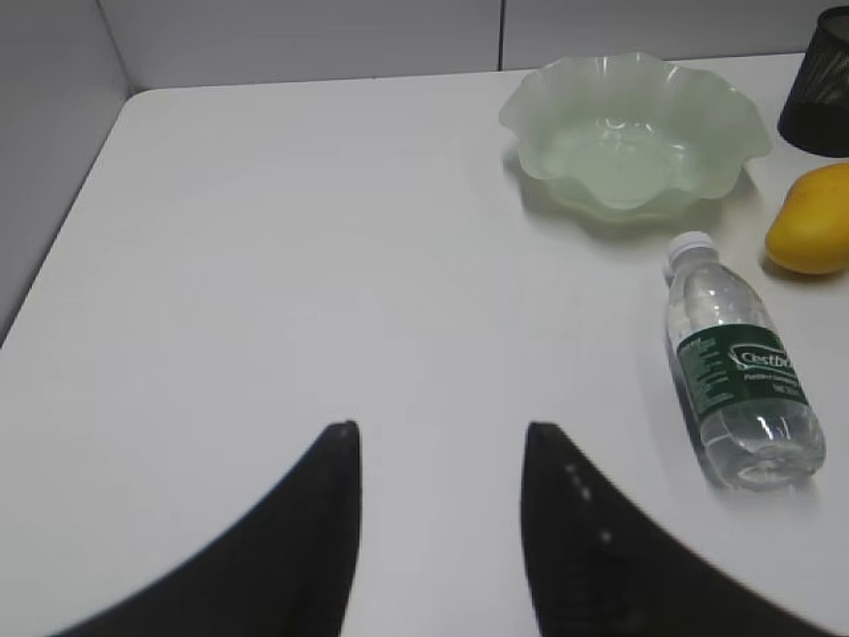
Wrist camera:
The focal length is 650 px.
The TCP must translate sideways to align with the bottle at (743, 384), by 17.1 centimeters to the right.
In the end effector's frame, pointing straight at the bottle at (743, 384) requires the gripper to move down.
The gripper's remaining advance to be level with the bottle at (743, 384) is 22.1 centimeters.
